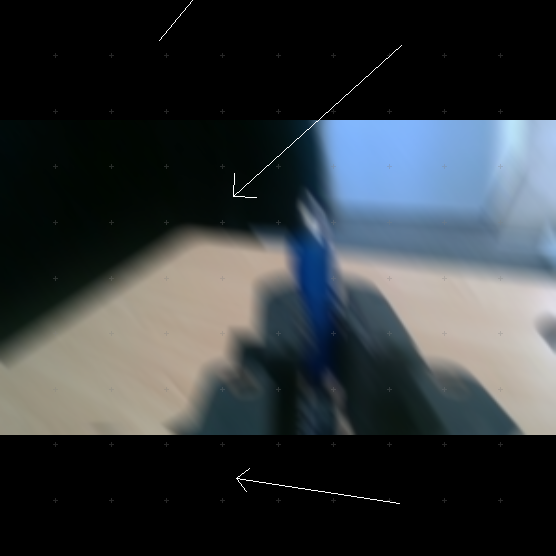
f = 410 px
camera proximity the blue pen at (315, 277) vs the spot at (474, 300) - the blue pen at (315, 277)
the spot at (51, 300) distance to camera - 1.15 m
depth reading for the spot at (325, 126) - 1.90 m
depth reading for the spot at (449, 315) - 0.39 m
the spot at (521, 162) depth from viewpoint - 2.22 m
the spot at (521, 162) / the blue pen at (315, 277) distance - 2.57 m
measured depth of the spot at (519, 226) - 1.69 m
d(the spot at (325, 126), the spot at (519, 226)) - 0.95 m
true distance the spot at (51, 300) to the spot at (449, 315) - 1.11 m
